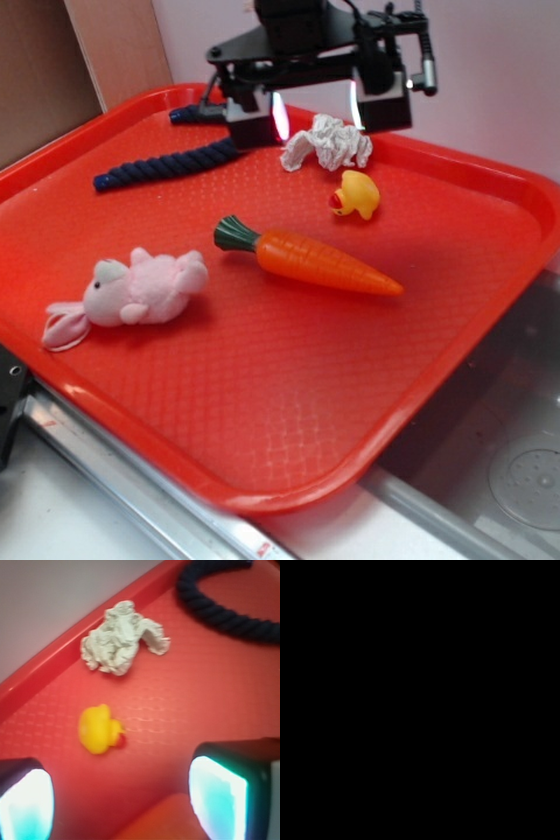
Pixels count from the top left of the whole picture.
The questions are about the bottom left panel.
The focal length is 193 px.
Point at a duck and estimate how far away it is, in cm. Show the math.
Position in the image: (98, 728)
Edges: (87, 708), (109, 747)
Size in the image = √((109 - 87)² + (747 - 708)²) = 45 px
Physical size ≈ 3.0 cm
Distance = focal length · physical size / size in the image = 193 · 3.0 / 45 = 12.9 cm
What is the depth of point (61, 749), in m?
0.142
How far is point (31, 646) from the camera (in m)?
0.147
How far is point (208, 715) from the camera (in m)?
0.144
